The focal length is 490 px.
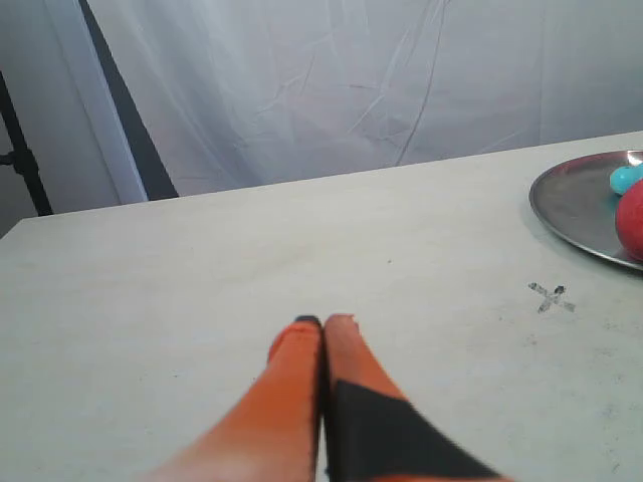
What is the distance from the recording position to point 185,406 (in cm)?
36.0

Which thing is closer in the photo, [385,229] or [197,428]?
[197,428]

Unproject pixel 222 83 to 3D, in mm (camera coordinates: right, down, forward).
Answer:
(-151, -209, 770)

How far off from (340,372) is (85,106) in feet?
3.15

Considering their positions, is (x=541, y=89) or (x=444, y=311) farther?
(x=541, y=89)

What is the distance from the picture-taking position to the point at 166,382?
0.39 m

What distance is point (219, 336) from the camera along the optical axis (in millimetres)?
422

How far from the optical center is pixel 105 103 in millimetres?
910

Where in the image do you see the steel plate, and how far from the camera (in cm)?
(573, 201), 53.5 cm

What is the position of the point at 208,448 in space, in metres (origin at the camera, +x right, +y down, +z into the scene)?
(-0.015, 0.030, 0.065)

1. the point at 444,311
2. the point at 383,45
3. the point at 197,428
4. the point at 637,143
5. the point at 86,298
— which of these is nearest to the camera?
the point at 197,428

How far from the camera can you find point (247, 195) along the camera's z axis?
67.6 centimetres

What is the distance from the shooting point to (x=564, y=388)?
1.076 ft

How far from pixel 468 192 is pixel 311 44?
0.33 metres

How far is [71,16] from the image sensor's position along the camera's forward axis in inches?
32.70

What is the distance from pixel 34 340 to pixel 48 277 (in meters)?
0.12

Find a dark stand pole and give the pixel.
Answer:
(25, 162)

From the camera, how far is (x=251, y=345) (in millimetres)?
406

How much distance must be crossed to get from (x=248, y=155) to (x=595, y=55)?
55.4 cm
